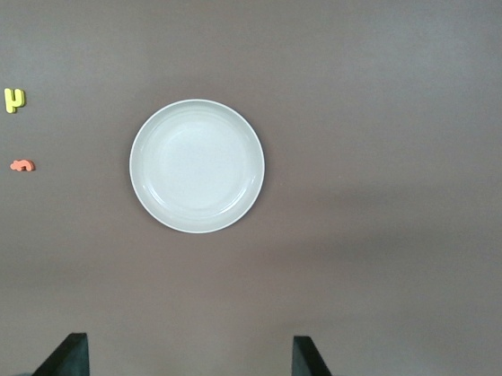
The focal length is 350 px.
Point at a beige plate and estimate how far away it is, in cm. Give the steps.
Location: (197, 166)
Edges: (149, 118), (245, 214)
Size in the image = sqrt((245 - 149)**2 + (214 - 118)**2) = 136 px
Physical size ~ 20.1 cm
Depth = focal length * physical size / size in the image = 350 * 20.1 / 136 = 51.7 cm
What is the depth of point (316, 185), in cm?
54.5
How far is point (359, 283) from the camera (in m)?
0.593
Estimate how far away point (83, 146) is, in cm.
52.5
